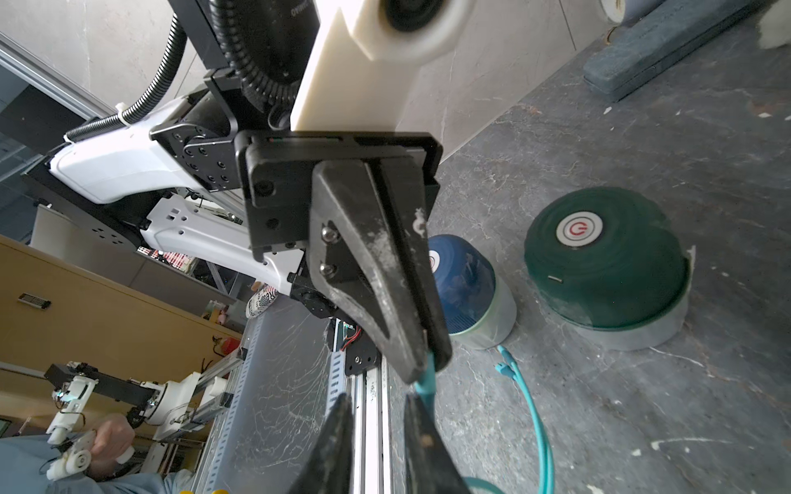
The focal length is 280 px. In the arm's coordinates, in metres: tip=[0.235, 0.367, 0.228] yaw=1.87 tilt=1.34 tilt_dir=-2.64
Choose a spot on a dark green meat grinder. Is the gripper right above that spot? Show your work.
Dark green meat grinder: pixel (598, 257)
Spot straight below the gripper: (382, 405)
Gap right in the image ~ 0.089 m
Gap up in the image ~ 0.087 m
Image right, in the arm's axes = (cos(yaw), sin(yaw)) = (cos(1.87), sin(1.87)) = (-0.295, 0.956)
Image up, in the arm's axes = (-sin(yaw), cos(yaw)) = (-0.956, -0.295)
Move = gap right * image right + gap up * image up = 0.089 * (-0.295, 0.956) + 0.087 * (-0.956, -0.295) = (-0.109, 0.059) m
Target = tip + move = (0.235, 0.367) + (-0.109, 0.059) = (0.126, 0.426) m
Distance to move = sqrt((-0.109)**2 + 0.059**2) = 0.124 m
Lined up (within 0.02 m)? 0.124 >= 0.02, so no
